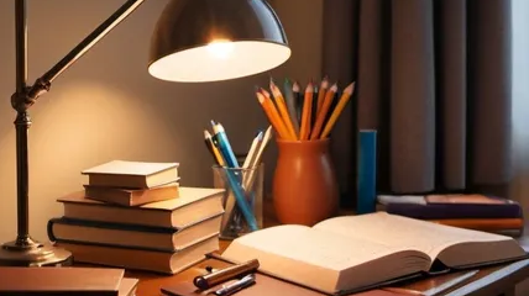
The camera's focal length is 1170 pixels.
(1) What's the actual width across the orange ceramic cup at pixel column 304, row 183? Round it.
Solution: ~9 centimetres
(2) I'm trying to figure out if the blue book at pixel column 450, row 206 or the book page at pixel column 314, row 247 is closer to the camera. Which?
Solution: The book page
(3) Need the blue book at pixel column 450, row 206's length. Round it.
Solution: ~19 centimetres
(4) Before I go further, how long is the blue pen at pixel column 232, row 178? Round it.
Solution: ~15 centimetres
